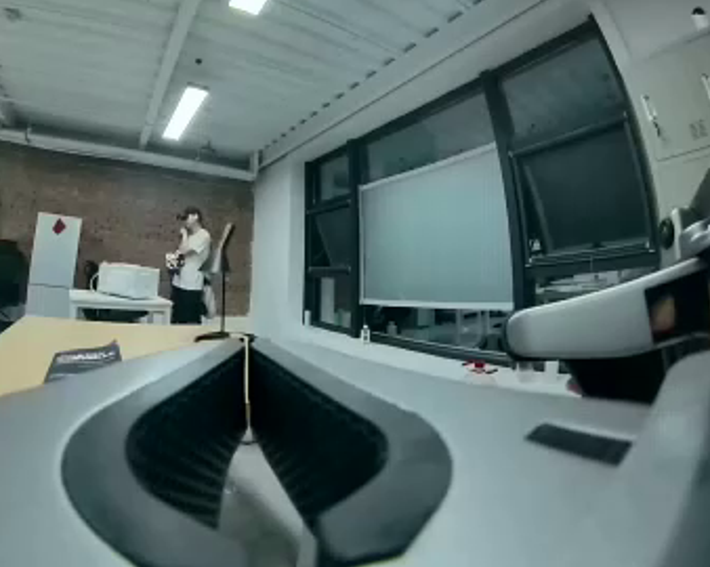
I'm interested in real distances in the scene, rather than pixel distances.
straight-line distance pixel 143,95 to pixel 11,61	1.5 m
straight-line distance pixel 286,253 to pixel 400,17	3.0 m
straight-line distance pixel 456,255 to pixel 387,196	0.9 m
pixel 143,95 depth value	2.4 m
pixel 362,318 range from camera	3.6 m
